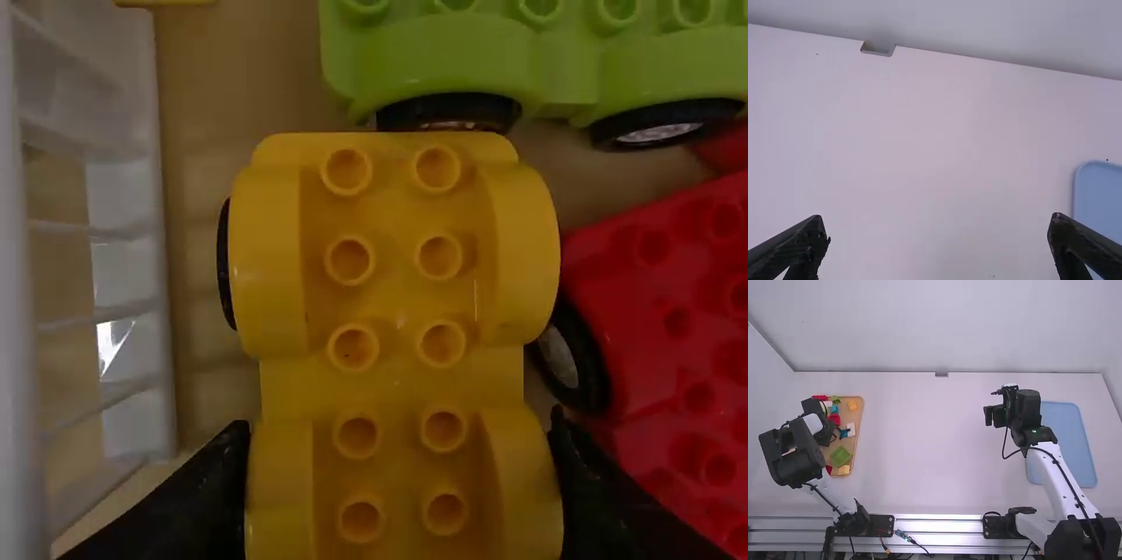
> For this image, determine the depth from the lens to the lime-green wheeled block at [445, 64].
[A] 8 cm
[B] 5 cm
[A]
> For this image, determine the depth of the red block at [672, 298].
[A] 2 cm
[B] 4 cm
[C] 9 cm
[C]
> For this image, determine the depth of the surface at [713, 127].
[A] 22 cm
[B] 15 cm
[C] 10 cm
[C]
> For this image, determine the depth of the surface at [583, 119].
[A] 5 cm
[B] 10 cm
[B]
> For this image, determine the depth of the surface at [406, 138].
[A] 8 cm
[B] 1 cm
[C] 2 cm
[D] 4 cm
[A]
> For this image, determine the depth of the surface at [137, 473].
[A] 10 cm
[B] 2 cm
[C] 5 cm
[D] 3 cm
[A]
